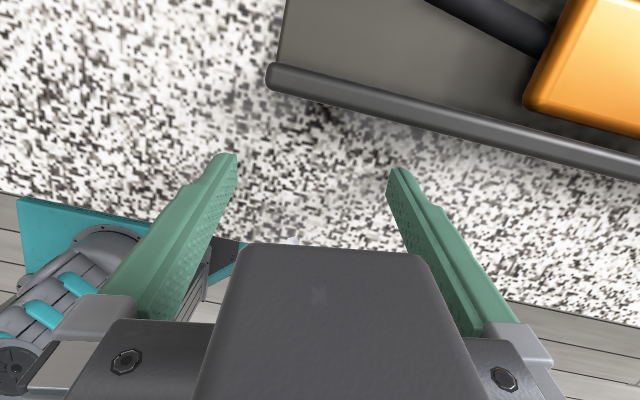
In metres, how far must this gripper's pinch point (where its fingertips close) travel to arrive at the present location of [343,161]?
0.019

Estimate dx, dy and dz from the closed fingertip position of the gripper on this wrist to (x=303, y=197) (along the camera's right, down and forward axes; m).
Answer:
(-0.006, 0.012, 0.014)

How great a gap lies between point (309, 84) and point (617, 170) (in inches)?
5.78

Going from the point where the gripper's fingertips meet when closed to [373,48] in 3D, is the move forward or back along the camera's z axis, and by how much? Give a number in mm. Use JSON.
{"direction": "back", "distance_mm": 21}

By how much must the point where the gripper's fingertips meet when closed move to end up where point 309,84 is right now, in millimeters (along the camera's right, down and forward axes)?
(-1, -35, -37)

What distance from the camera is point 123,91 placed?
0.161 m

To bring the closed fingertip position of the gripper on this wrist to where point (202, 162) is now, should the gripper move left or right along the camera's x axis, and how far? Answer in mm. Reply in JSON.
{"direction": "left", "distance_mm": 63}

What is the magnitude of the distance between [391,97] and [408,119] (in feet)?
0.040

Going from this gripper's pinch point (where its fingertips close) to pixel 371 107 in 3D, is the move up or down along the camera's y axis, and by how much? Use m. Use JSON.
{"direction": "up", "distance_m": 0.026}

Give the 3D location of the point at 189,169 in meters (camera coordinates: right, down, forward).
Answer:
(-0.074, -0.017, 0.177)

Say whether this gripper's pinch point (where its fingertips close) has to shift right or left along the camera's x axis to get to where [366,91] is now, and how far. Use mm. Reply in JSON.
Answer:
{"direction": "right", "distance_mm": 23}

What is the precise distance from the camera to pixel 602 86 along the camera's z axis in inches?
5.19

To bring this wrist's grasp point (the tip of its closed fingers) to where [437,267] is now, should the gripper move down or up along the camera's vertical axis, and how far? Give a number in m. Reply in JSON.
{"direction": "down", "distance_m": 0.036}

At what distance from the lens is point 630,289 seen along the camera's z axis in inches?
8.09

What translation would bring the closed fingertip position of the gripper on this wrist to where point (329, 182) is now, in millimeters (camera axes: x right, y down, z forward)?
(9, 3, 11)

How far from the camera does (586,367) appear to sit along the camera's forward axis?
128.8 centimetres

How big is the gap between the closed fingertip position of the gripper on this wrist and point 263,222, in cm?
4.6

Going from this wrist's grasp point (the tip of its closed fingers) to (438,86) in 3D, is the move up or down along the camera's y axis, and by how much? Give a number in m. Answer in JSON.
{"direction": "up", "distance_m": 0.042}

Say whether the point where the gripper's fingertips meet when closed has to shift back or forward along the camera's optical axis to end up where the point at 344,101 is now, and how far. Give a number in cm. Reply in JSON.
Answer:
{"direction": "back", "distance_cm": 3.4}
